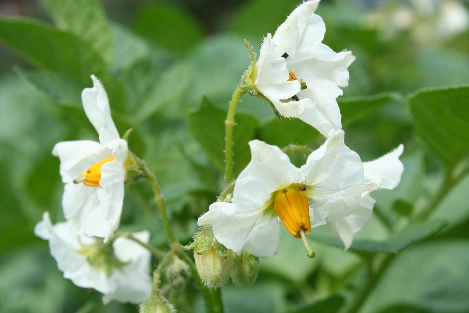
| true length of the white flower @ (298, 196) (centimetres) | 3 |
